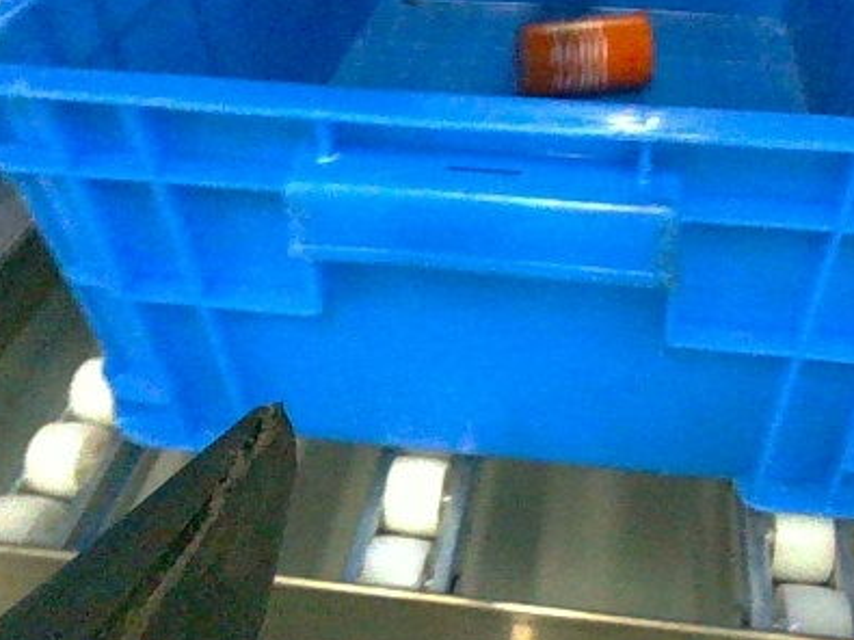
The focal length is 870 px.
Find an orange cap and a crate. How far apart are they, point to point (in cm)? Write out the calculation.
Orange cap: at (582, 50), depth: about 51.7 cm
Crate: at (535, 273), depth: about 23.3 cm
Difference in the image plane: about 14.2 cm
Depth difference = 51.7 - 23.3 = 28.4 cm
Total distance = sqrt(difference in the image plane^2 + depth difference^2) = sqrt(14.2^2 + 28.4^2) = 31.8 cm
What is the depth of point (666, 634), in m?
0.281
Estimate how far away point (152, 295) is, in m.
0.268
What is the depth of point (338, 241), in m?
0.239
